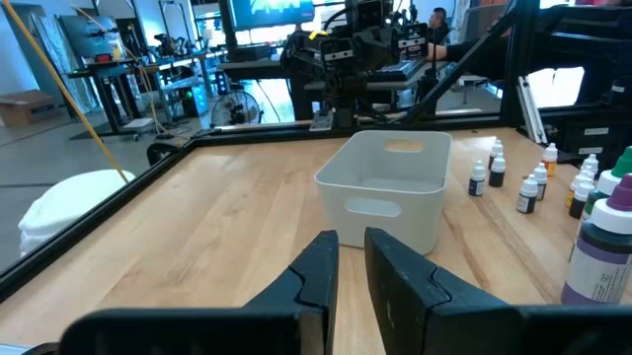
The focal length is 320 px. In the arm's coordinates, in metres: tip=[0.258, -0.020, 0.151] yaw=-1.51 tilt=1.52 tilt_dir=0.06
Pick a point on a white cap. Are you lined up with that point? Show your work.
White cap: pixel (499, 161)
Where the gripper would land if lowered vertically: below the picture
Offset right in the picture ≈ 0.244 m
Offset up in the picture ≈ 0.343 m
Picture right, in the arm's axes = (cos(yaw), sin(yaw)) = (cos(-1.51), sin(-1.51)) = (0.061, -0.998)
Picture up, in the arm's axes = (-sin(yaw), cos(yaw)) = (0.998, 0.061)
Move = offset right × picture right + offset up × picture up = 0.244 × (0.061, -0.998) + 0.343 × (0.998, 0.061) = (0.357, -0.223) m
New position = tip + move = (0.258, -0.020) + (0.357, -0.223) = (0.615, -0.243) m
Length of the move = √(0.357² + (-0.223)²) = 0.421 m
Lined up (within 0.02 m)? 0.421 ≥ 0.02, so no
